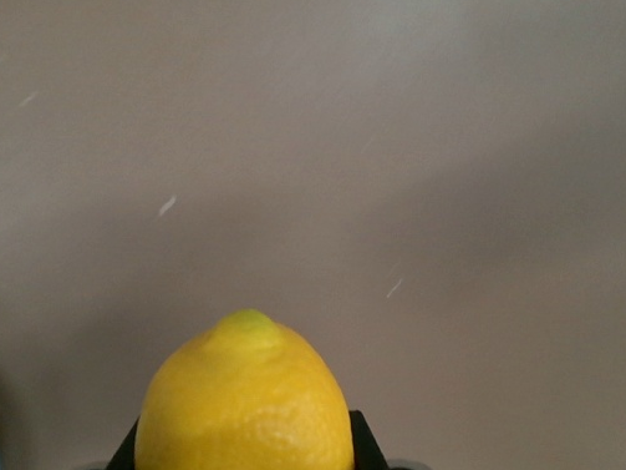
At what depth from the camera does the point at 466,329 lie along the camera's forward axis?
343 millimetres

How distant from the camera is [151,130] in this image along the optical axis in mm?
291

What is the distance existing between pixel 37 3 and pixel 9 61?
0.123ft

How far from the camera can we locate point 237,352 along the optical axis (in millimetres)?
141

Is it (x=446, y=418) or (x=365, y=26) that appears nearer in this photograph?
(x=365, y=26)

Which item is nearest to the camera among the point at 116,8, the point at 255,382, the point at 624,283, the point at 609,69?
the point at 255,382

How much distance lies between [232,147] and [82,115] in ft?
0.300

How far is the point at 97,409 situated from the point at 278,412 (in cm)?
25.3

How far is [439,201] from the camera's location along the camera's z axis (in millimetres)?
322

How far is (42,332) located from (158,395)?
0.717 ft

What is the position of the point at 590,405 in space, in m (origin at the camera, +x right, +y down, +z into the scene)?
(0.209, 0.129, 0.368)

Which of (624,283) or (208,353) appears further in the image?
(624,283)

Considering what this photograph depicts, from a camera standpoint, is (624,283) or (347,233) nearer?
(347,233)

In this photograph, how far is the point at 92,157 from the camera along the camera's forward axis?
0.952 feet

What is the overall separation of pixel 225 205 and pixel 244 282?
53mm

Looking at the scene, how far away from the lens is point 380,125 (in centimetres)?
30.7

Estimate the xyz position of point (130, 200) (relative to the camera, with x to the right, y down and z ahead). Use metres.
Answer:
(-0.115, -0.022, 0.298)

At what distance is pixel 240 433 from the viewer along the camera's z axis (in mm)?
124

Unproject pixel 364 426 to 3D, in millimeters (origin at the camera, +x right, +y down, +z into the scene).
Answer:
(15, 57, 142)

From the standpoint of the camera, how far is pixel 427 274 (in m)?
0.331

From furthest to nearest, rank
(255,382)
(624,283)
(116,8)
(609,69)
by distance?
(624,283)
(609,69)
(116,8)
(255,382)

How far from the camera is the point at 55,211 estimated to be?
0.294 meters

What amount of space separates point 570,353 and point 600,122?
162 millimetres
